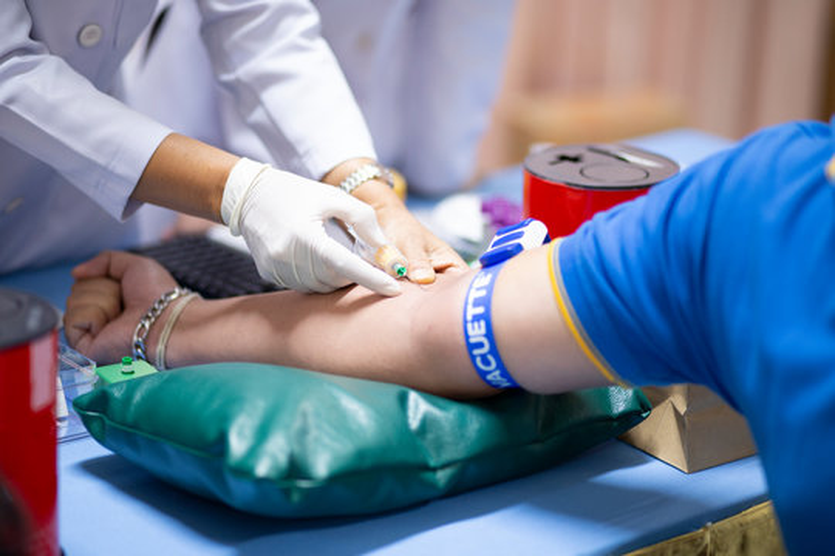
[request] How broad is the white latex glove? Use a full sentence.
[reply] The real width of the white latex glove is roughly 8.3 cm.
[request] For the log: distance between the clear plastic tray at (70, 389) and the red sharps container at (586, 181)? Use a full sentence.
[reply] The distance from the clear plastic tray at (70, 389) to the red sharps container at (586, 181) is 42.5 cm.
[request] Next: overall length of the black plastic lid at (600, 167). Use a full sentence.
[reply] The longest visible dimension of the black plastic lid at (600, 167) is 12.5 cm.
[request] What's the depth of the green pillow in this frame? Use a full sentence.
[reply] The green pillow sits 91.2 cm from the camera.
